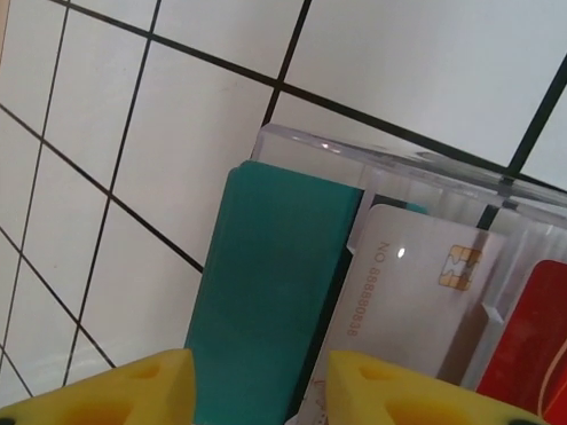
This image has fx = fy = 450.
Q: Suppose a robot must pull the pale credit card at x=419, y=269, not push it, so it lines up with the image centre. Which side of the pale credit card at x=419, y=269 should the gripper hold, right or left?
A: left
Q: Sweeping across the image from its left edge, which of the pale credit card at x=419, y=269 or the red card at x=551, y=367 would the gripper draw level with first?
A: the pale credit card
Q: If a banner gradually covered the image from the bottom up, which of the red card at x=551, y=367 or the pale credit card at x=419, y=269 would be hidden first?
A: the red card
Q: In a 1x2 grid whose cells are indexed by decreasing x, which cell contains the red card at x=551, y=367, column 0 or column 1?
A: column 0
